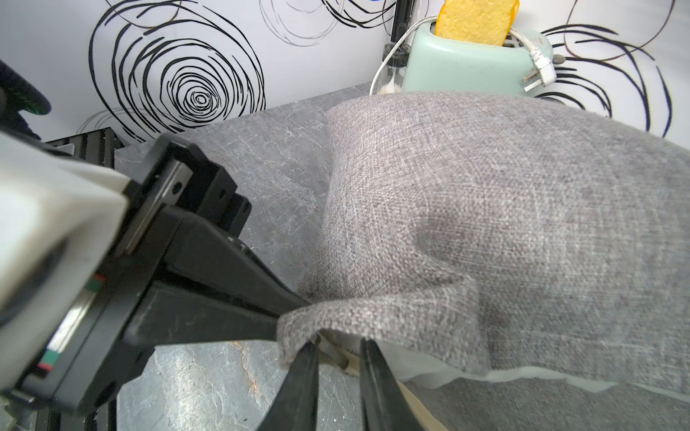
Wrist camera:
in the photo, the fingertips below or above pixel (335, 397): above
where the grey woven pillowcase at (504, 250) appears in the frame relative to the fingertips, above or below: above
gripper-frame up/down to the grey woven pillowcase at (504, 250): up: 2.4 cm
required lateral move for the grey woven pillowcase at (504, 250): right
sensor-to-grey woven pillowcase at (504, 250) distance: 11.2 cm
